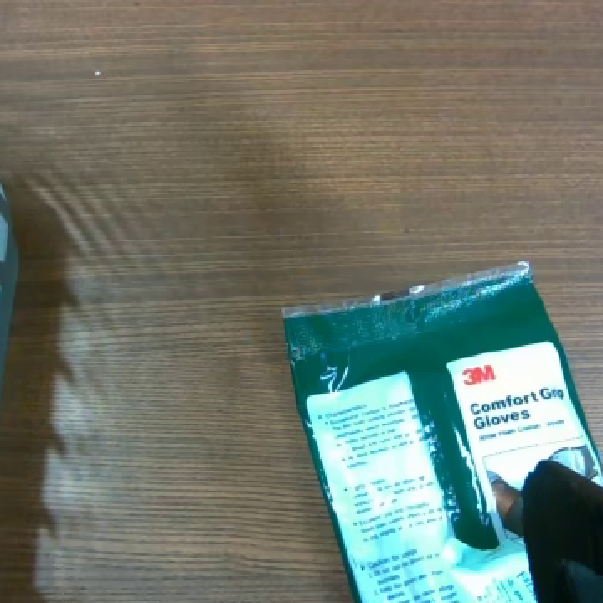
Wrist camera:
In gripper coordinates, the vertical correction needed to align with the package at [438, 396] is 8.2 centimetres down.
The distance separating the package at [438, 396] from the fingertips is 19.0 centimetres.
